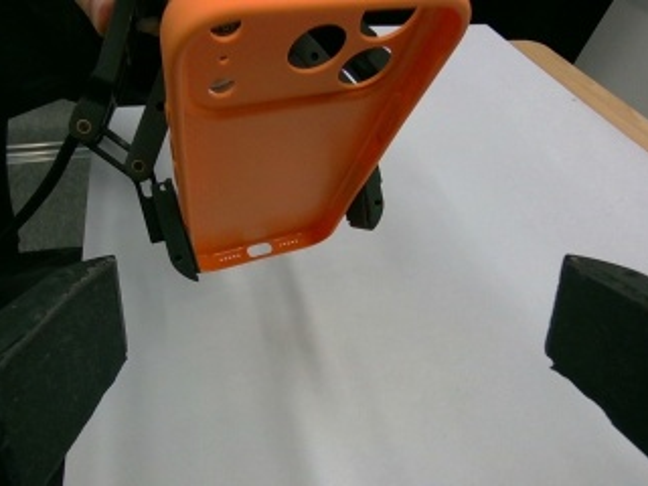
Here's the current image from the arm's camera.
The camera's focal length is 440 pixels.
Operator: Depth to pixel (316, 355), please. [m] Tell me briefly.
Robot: Looking through the camera, pixel (316, 355) is about 0.243 m away.
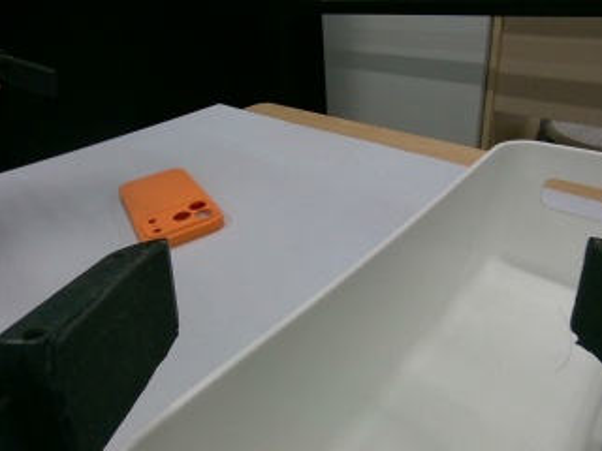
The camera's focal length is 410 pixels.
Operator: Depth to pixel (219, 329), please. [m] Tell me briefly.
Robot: Looking through the camera, pixel (219, 329) is about 0.276 m away.
